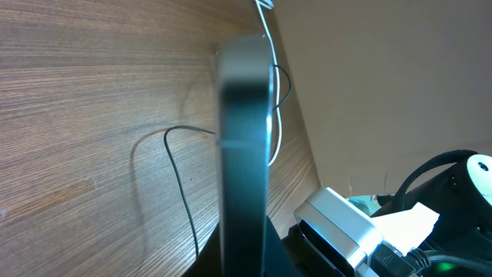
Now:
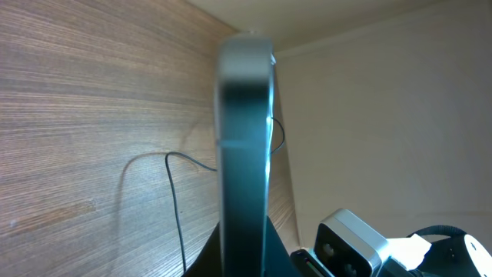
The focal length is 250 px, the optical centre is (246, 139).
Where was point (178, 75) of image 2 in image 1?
[162, 32]
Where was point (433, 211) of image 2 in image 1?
[465, 143]
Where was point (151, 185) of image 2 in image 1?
[153, 155]
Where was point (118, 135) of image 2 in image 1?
[104, 106]
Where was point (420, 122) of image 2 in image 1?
[447, 46]
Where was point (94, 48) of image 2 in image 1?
[52, 11]
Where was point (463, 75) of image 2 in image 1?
out of view
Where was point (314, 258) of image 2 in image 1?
moved
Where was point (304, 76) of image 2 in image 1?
[307, 16]
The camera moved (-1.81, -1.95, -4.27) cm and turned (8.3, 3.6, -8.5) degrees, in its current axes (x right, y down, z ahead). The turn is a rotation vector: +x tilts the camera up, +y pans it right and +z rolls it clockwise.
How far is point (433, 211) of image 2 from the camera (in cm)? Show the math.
Same point in image 1: (465, 143)
Lens distortion: small
With the camera's turn undone = (465, 143) rotated by (-8.3, -3.6, 8.5) degrees = (438, 209)
Shift in x = 438 - 433 = 5 px, too small to triangulate
Estimated depth ~ 76.4 cm
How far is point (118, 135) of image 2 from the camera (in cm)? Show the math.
Same point in image 1: (104, 106)
Lens distortion: small
With the camera's turn undone = (104, 106) rotated by (-8.3, -3.6, 8.5) degrees = (89, 120)
Shift in x = 89 - 118 = -29 px
Pixels from centre = 89 - 246 = -157 px
Depth = (focal length * move right - pixels from centre * move ahead) / shift = (250 * (-1.81) - (-157) * (-4.27)) / (-29) = (-452.5 - 670.39) / (-29) = -1122.89 / (-29) = 38.7 cm
